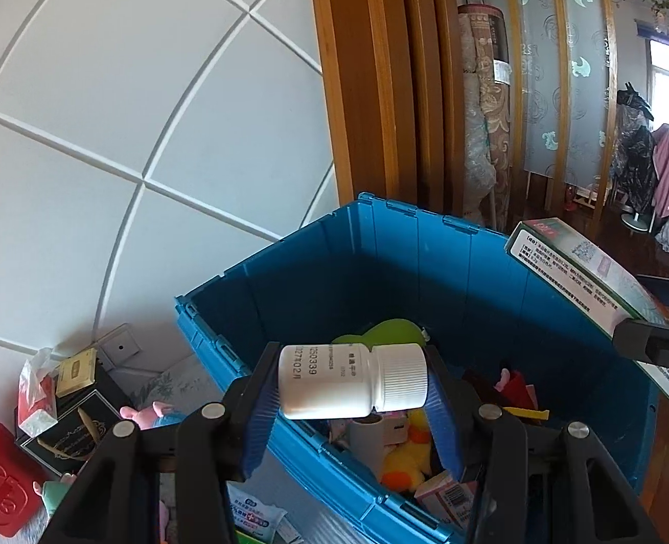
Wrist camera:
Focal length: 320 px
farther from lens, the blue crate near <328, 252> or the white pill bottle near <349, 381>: The blue crate.
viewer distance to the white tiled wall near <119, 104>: 16.3 inches.
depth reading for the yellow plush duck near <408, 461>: 15.0 inches.
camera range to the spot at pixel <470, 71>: 34.3 inches.
